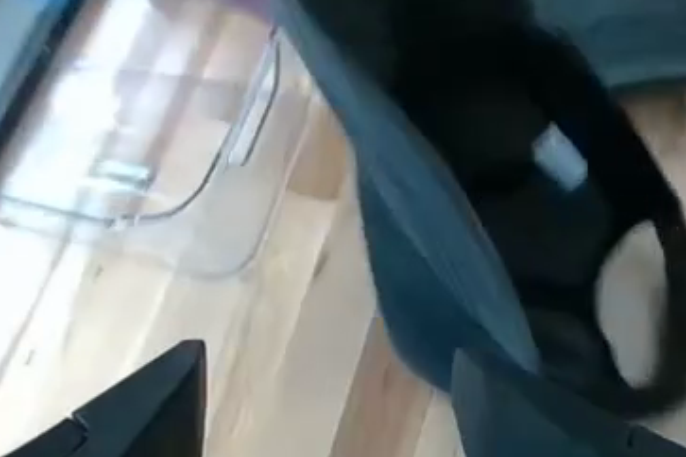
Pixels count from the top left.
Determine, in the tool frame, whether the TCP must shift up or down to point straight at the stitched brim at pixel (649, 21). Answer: Up.
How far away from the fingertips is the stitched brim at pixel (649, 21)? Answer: 13.7 in.
